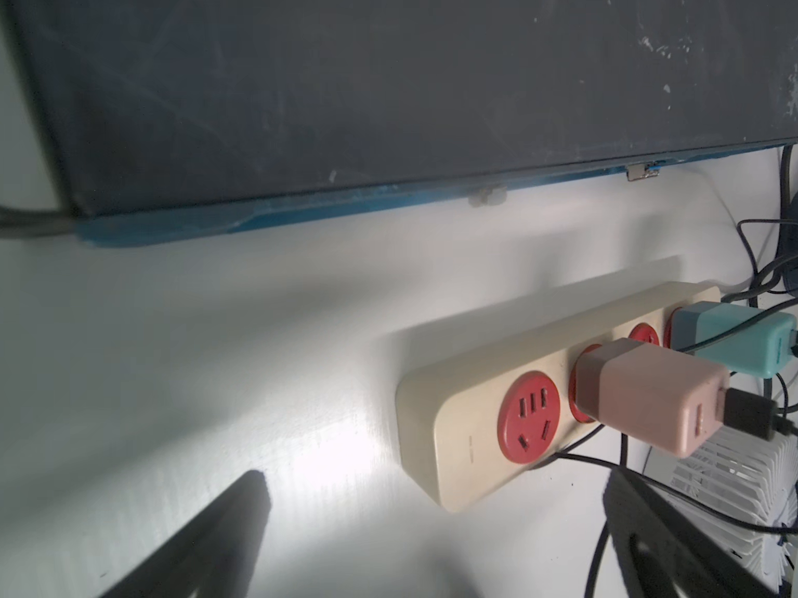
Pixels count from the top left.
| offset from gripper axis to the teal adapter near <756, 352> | Right: 16.9 centimeters, down: 2.5 centimeters |
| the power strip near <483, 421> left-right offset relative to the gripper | Right: 1.9 centimeters |
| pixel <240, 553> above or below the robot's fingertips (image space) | Below |
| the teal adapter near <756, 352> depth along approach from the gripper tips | 8.6 centimeters |
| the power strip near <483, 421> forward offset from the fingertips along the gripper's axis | 3.7 centimeters |
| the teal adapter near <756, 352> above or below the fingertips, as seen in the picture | Above |
